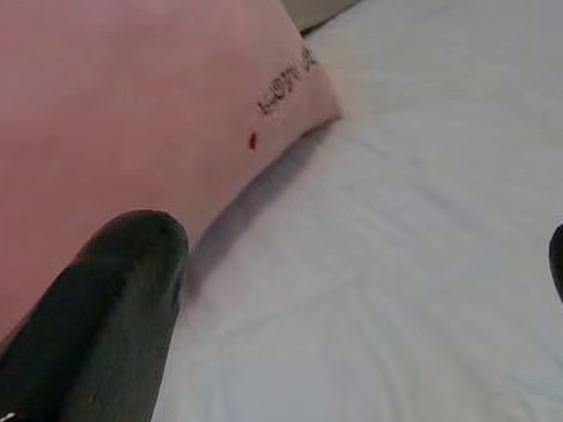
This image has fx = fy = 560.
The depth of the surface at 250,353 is 28.3 cm.
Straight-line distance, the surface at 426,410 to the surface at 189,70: 21.9 cm.
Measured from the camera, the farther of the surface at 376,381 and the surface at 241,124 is the surface at 241,124.
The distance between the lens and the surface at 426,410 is 24.1 cm.
